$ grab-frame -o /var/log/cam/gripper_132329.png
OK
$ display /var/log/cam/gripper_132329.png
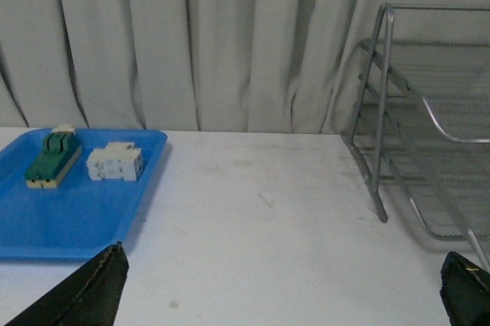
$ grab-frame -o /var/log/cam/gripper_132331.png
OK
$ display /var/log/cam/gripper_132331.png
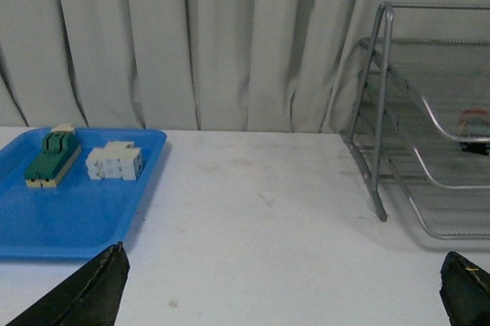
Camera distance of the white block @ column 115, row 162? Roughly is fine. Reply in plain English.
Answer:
The distance from the camera to the white block @ column 115, row 162 comes out to 0.59 m.
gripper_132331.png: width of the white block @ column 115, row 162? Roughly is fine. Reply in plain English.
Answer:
The real width of the white block @ column 115, row 162 is roughly 0.08 m.
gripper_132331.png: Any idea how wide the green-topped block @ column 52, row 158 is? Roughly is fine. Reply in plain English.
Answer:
The width across the green-topped block @ column 52, row 158 works out to 0.05 m.
